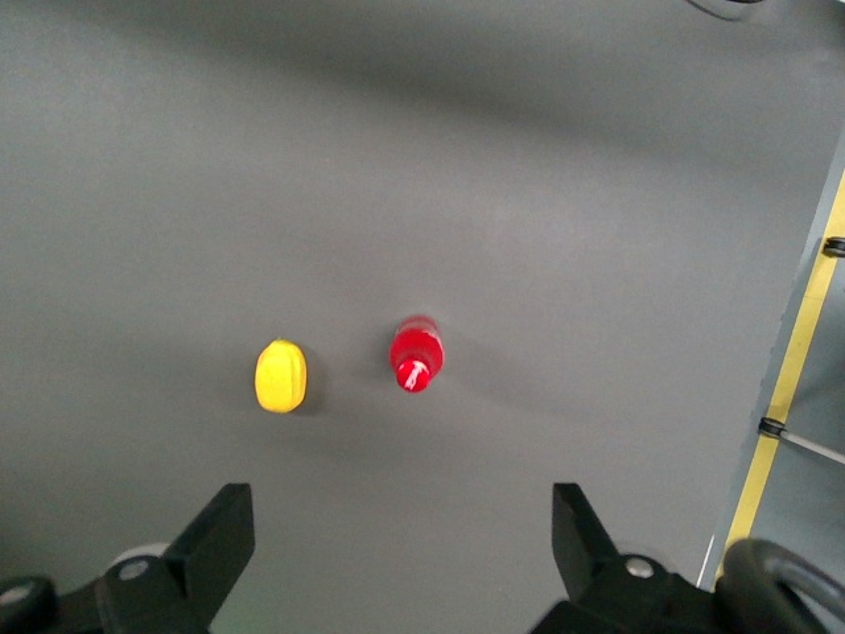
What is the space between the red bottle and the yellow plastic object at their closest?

0.111 metres

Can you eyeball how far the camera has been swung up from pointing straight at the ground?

7 deg

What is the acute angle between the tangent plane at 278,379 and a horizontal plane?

4 deg

